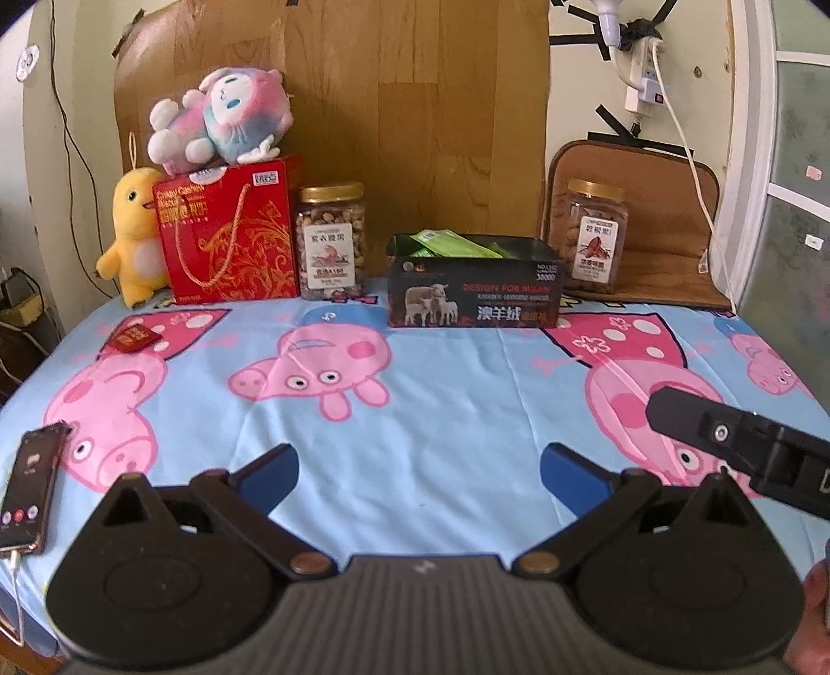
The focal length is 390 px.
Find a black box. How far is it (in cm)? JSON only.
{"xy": [475, 296], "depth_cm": 42.1}
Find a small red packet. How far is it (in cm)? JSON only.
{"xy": [135, 338], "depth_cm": 40.1}
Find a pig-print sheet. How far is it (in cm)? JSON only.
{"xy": [441, 374], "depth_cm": 36.2}
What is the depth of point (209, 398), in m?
0.32
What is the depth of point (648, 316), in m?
0.48
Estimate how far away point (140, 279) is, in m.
0.48
